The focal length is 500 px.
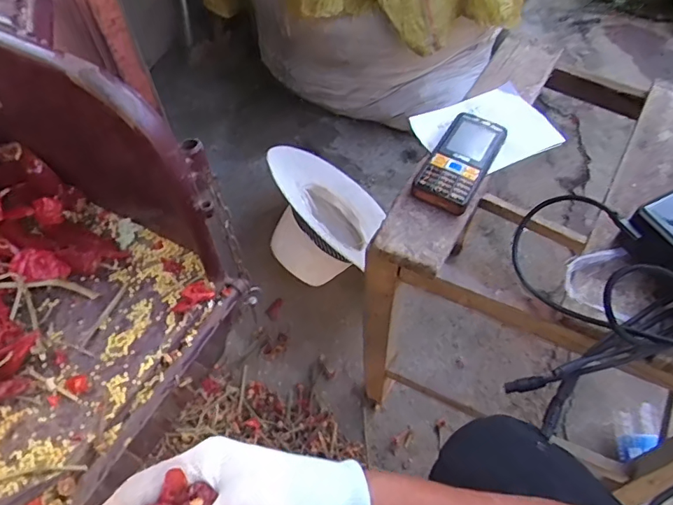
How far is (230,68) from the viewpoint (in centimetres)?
126.4

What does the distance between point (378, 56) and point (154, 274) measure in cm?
67.5

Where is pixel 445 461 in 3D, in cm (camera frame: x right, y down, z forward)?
(8.1, 15.5, 37.0)

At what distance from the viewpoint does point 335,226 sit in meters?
0.928

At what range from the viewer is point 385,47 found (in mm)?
943

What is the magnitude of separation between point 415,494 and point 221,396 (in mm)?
586

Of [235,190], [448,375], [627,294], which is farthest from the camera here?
[235,190]

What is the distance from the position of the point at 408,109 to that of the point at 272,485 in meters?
0.960

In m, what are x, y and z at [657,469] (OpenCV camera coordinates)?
(0.366, 0.248, 0.571)

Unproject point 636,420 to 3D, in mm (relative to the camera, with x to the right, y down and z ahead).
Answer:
(439, 245, 731)

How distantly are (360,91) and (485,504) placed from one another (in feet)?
3.120

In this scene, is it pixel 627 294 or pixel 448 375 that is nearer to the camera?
pixel 627 294

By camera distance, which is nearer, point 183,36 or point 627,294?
point 627,294

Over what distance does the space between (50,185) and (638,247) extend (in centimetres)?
57.2

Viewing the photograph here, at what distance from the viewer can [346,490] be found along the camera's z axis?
0.874 ft

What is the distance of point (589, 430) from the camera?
2.516 ft

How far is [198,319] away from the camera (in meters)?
0.484

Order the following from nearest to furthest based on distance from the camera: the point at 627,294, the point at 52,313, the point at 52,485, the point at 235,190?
1. the point at 52,485
2. the point at 627,294
3. the point at 52,313
4. the point at 235,190

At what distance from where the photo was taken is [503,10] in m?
0.855

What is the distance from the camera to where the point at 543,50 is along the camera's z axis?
0.614 metres

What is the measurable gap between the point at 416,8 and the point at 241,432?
743mm

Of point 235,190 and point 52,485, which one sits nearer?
point 52,485

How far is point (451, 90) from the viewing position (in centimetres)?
106.7
